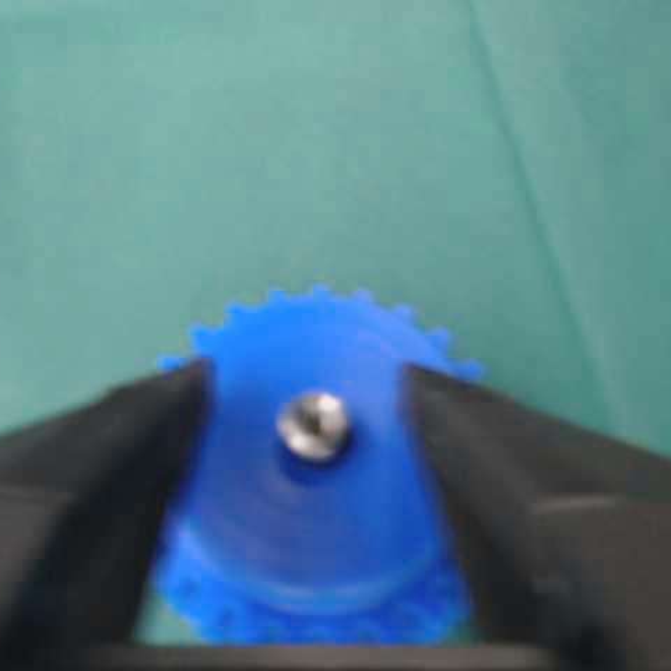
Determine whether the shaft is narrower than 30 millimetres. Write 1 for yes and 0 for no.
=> 1
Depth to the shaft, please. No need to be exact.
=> About 164 millimetres.
